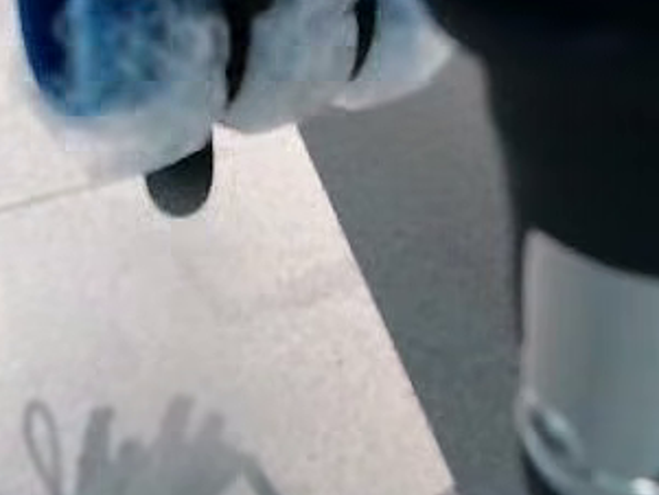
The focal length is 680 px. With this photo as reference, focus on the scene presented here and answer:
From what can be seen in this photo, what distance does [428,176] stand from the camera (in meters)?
0.651

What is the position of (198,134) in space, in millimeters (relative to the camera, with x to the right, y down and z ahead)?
(-23, -20, 117)

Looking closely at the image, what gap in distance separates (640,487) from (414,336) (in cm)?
47.8

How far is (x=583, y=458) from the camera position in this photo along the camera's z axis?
98 mm

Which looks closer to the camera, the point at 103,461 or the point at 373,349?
the point at 103,461

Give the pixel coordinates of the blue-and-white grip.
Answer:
(198, 14)

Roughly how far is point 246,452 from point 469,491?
178mm

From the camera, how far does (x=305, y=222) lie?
575mm

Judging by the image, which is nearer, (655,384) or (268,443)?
(655,384)

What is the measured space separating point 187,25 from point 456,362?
0.507m

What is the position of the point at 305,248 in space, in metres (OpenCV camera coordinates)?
(-0.021, -0.001, 0.564)

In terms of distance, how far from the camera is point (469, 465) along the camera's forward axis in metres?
0.548

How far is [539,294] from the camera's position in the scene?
0.303 feet

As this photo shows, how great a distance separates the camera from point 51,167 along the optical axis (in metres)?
0.499

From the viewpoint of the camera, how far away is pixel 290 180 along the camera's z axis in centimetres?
58.5

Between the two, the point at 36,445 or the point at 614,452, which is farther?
the point at 36,445

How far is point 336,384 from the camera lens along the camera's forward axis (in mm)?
525

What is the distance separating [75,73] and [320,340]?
1.479ft
